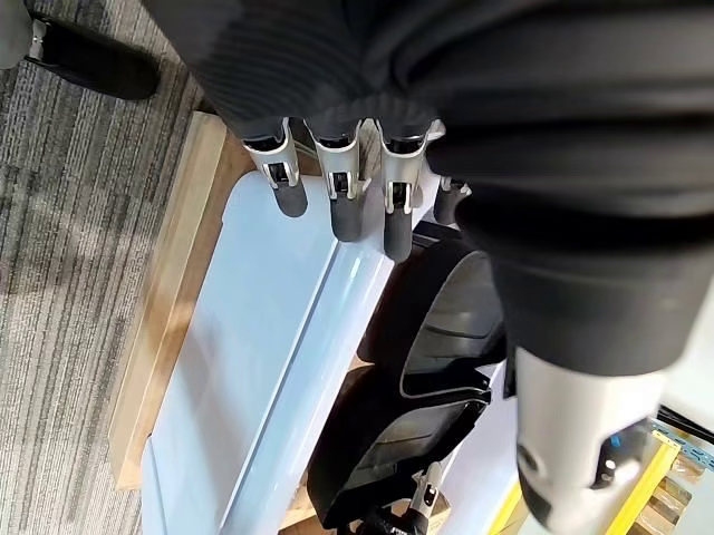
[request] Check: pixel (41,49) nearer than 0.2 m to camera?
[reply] Nope.
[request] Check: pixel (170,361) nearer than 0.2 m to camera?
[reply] Nope.
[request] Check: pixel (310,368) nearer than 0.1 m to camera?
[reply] Nope.
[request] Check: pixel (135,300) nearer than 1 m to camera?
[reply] Yep.
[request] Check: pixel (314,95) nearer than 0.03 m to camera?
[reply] Nope.
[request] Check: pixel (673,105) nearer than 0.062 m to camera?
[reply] Yep.
